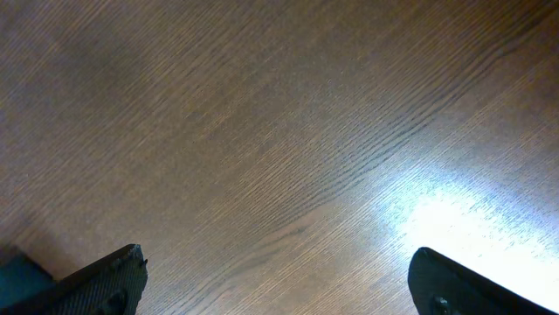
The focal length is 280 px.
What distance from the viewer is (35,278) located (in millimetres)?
279

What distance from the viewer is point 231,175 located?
0.907 ft

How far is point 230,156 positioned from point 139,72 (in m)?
0.112

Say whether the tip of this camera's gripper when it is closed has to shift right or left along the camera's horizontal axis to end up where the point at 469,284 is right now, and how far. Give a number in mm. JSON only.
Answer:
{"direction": "right", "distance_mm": 47}

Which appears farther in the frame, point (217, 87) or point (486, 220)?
point (486, 220)

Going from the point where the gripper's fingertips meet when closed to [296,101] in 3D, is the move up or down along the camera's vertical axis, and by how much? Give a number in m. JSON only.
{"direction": "up", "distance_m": 0.086}

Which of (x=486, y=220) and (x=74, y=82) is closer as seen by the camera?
(x=74, y=82)

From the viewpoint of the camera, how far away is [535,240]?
1.003 ft

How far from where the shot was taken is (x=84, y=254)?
28.1 cm

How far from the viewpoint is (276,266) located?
11.62 inches

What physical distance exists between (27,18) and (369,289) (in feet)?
1.364

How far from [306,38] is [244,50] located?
57mm

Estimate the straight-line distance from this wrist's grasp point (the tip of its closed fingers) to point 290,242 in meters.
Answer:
0.205

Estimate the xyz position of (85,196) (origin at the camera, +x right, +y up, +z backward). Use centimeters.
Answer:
(-18.6, -3.9, -27.2)

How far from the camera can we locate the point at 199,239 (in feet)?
0.936

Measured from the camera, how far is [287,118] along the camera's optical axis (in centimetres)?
27.0

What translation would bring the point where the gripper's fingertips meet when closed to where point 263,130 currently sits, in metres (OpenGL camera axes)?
(-0.013, 0.059, -0.176)

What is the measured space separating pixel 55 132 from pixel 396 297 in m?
0.384

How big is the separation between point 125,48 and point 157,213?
0.511ft

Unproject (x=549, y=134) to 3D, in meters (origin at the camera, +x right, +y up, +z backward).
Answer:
(0.278, 0.023, -0.287)

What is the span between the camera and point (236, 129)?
10.60 inches

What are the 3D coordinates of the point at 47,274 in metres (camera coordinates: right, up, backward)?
(-0.231, -0.119, -0.283)

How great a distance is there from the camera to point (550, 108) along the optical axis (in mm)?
282

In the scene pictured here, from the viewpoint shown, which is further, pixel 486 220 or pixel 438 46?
pixel 486 220

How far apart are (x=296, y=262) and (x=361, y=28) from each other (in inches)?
9.40
